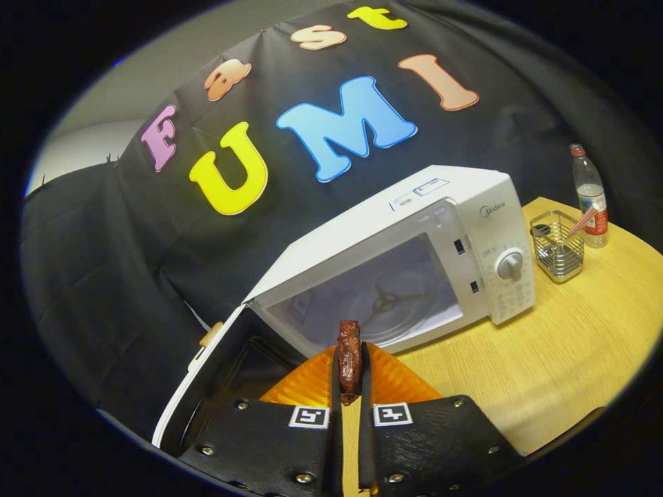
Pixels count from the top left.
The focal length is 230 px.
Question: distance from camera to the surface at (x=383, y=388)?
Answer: 0.079 m

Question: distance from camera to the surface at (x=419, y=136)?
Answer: 0.548 m

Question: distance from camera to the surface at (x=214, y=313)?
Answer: 0.865 m

